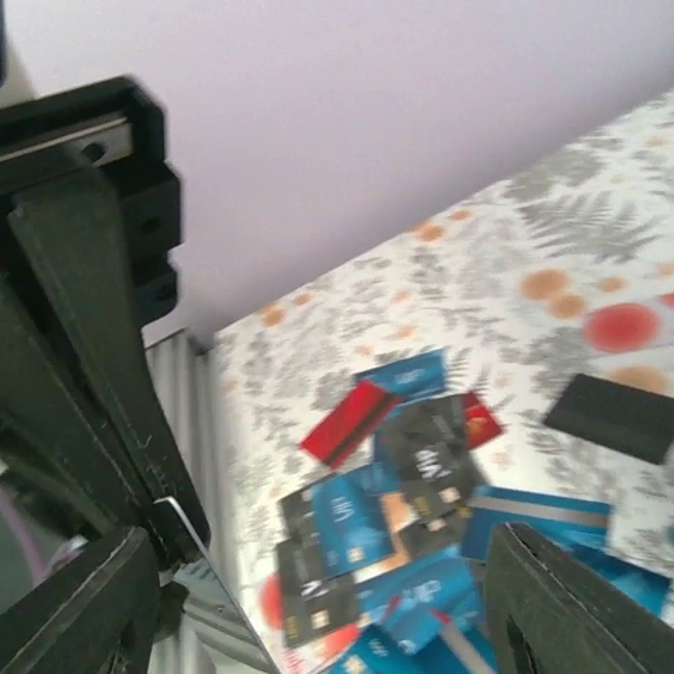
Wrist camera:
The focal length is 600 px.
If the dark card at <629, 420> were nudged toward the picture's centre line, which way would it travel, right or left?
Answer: left
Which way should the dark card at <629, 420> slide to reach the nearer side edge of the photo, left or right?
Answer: right
